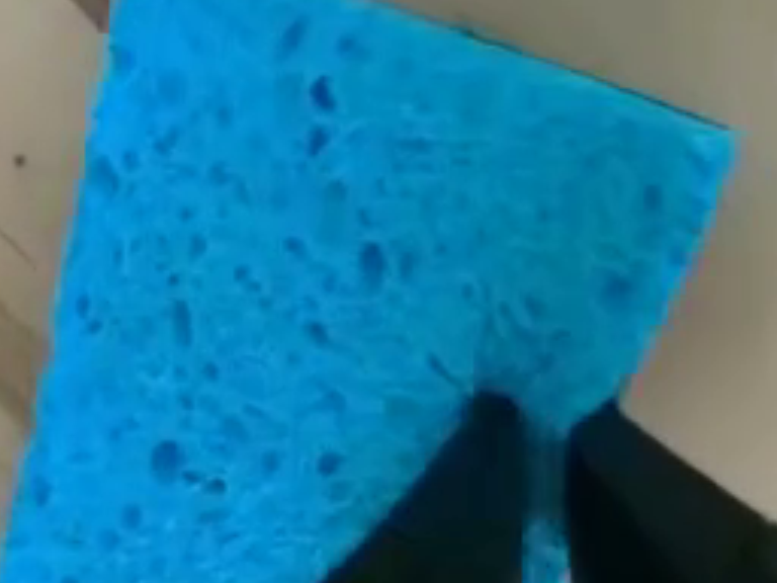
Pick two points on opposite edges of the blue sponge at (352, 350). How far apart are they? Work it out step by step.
Actual size ≈ 6.0 cm
Edges: (59, 289), (603, 403)
Size in pixels = sqrt((603 - 59)^2 + (403 - 289)^2) = 556 px
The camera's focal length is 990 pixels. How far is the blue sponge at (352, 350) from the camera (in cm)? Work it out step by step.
Distance from the camera = focal length * actual size / size in pixels = 990 * 6.0 / 556 = 10.7 cm
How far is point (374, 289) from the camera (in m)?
0.104
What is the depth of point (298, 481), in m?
0.108
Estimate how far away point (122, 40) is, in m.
0.103
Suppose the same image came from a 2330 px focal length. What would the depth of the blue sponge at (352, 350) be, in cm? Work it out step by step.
Distance from the camera = focal length * actual size / size in pixels = 2330 * 6.0 / 556 = 25.1 cm
